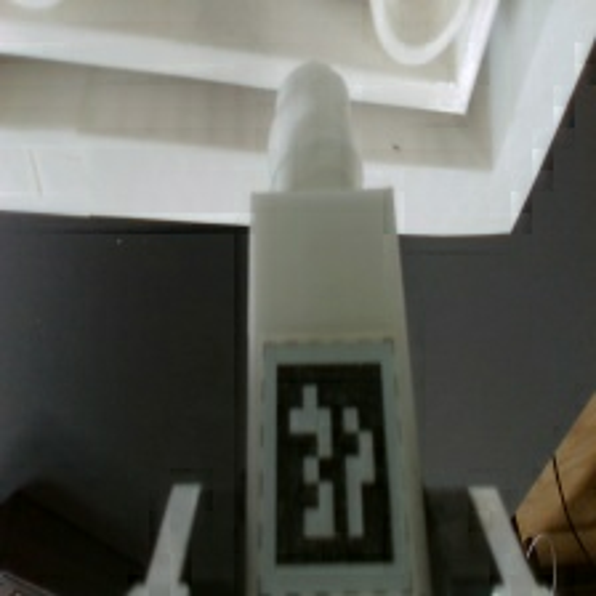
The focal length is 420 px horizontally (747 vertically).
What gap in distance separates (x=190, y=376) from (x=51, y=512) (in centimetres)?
13.8

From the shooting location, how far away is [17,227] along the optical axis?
19.3cm

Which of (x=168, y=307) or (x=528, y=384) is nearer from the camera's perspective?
(x=168, y=307)

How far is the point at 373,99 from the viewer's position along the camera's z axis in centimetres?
15.1

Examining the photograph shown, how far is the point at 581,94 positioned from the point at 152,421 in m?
0.26

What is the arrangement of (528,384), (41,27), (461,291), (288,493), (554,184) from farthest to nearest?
(528,384) → (461,291) → (554,184) → (41,27) → (288,493)

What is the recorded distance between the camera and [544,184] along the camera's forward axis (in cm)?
21.7

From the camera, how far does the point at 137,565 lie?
0.36 meters

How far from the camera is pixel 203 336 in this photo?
0.24m

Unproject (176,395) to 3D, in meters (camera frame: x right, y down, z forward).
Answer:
(-0.078, 0.036, 0.263)

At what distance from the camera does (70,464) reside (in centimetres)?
28.3

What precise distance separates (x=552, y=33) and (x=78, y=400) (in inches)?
10.25

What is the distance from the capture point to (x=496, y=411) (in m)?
0.31

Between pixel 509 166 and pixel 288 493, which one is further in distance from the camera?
pixel 509 166

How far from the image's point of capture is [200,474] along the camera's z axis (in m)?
0.31

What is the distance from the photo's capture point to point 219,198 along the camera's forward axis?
0.517 ft

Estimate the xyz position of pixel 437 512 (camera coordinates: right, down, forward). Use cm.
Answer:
(2.5, 2.2, 7.6)

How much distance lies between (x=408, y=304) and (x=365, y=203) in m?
0.17

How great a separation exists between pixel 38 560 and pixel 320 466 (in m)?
0.30

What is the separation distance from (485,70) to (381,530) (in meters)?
0.14

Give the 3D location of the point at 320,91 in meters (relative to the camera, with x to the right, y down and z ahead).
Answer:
(0.004, -0.026, 0.097)

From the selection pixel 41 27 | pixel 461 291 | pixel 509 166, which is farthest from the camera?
pixel 461 291
